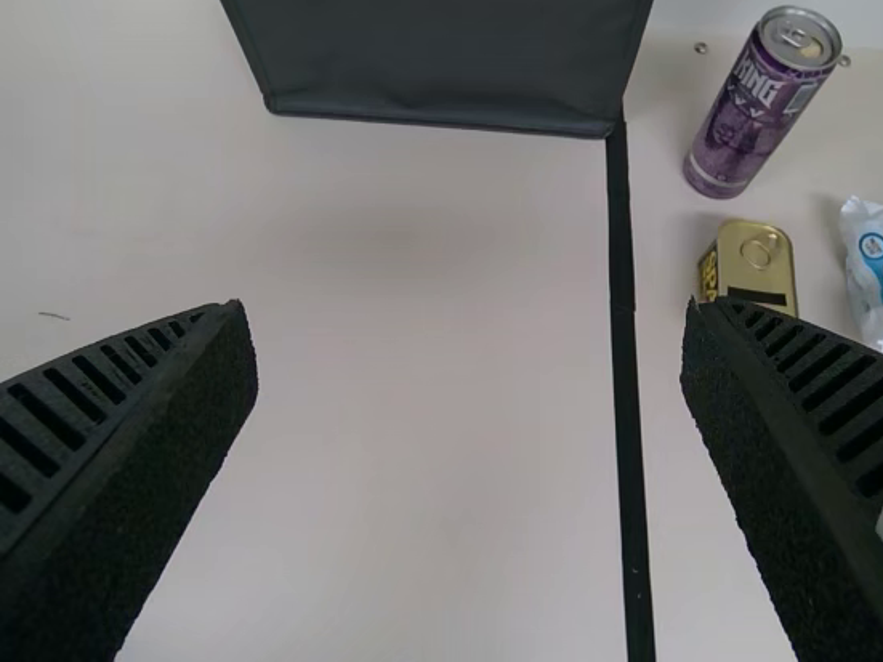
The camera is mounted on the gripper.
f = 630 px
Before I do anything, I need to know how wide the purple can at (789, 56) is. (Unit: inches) 2.1 inches.
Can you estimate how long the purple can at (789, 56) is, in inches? 6.0 inches.
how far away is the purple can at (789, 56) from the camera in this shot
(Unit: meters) 0.392 meters.
